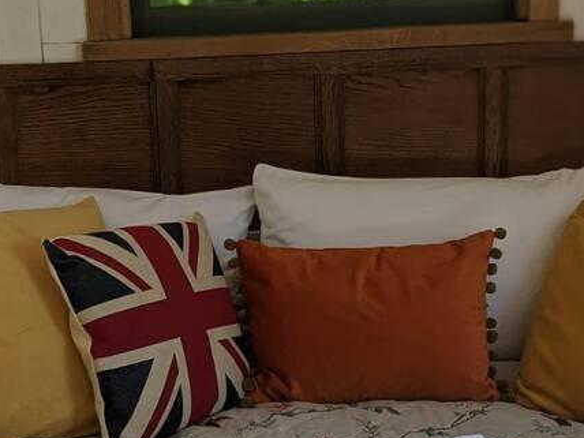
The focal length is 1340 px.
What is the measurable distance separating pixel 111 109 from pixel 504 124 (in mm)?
876

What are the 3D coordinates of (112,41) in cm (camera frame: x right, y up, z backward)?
(-40, 40, -302)

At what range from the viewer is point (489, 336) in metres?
2.70

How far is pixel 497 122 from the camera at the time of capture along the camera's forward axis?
3.00m

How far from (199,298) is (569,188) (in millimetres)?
813

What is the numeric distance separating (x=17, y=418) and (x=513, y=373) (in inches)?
39.6

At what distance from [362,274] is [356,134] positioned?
54cm

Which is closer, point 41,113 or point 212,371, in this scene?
point 212,371

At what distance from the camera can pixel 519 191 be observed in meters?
2.76

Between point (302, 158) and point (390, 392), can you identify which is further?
point (302, 158)

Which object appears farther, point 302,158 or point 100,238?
point 302,158

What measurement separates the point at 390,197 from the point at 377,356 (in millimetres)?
386

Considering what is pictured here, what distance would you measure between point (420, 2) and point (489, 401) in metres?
1.04

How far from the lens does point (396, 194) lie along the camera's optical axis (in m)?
2.76

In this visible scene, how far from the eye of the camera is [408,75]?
301cm

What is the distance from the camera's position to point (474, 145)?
9.89 feet

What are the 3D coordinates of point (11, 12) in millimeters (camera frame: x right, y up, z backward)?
(-628, 461, -3008)

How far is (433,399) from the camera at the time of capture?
2559mm

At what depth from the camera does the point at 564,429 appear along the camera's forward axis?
2.39 m

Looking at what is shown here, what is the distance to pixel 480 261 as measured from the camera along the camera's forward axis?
259 cm

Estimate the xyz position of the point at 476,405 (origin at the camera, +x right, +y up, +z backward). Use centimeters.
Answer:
(35, -35, -252)
